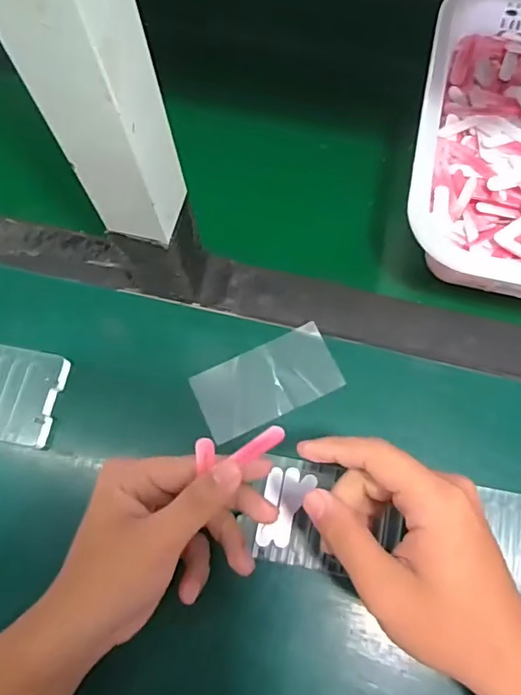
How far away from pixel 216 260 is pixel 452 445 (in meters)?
0.230

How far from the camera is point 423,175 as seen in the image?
0.365 meters

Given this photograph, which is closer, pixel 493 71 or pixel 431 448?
pixel 431 448

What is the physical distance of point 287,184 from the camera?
45.0cm

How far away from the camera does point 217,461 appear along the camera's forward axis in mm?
296

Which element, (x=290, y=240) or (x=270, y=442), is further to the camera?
(x=290, y=240)

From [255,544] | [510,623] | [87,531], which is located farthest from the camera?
[255,544]

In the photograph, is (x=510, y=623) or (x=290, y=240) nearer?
(x=510, y=623)

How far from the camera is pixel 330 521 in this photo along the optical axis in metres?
0.268

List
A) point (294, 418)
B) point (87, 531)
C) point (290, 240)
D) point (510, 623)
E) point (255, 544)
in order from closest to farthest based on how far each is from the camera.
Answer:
point (510, 623) < point (87, 531) < point (255, 544) < point (294, 418) < point (290, 240)

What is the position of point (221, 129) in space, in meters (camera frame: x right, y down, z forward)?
(-0.030, -0.173, 0.421)

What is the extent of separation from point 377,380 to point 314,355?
50 mm

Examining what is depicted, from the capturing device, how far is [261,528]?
1.155 feet

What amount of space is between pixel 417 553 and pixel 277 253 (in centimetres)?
29.0

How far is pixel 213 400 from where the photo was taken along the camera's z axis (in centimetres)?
38.9

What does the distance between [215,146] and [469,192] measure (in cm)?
19.8

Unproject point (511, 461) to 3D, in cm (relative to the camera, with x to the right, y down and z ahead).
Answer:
(18.0, 8.1, 37.1)

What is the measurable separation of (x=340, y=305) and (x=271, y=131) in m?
0.156

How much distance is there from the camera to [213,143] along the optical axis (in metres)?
0.421

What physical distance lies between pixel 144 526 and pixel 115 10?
9.42 inches

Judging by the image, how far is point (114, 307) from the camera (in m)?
0.416

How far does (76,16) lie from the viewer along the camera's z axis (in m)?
0.188

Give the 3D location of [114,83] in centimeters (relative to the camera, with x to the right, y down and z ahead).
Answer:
(-5.9, -10.8, 22.0)
